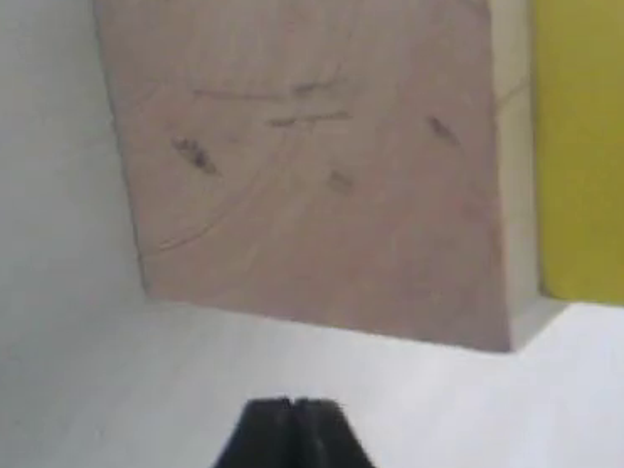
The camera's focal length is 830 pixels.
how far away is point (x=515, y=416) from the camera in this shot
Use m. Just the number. 0.338
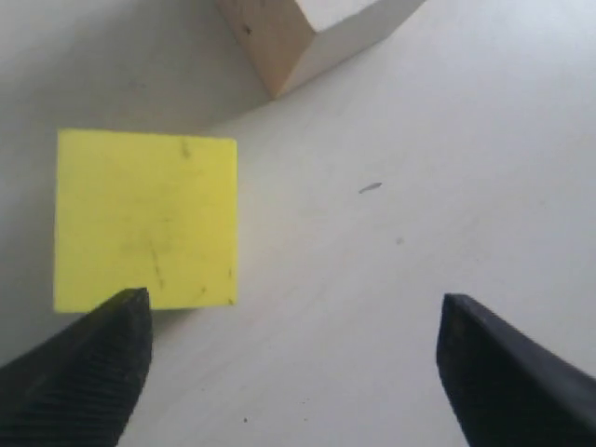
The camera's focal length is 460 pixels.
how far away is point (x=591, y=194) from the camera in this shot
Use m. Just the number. 0.274
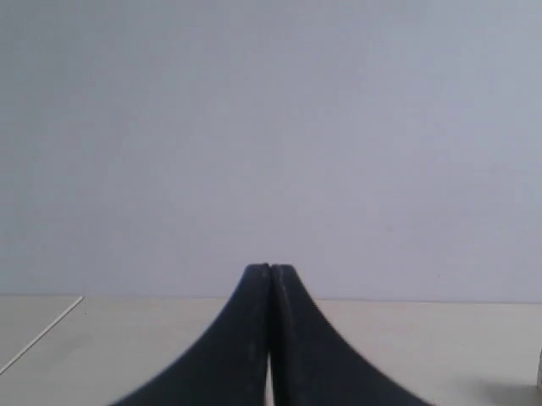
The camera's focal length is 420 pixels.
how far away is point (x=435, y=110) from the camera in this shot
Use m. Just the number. 0.616
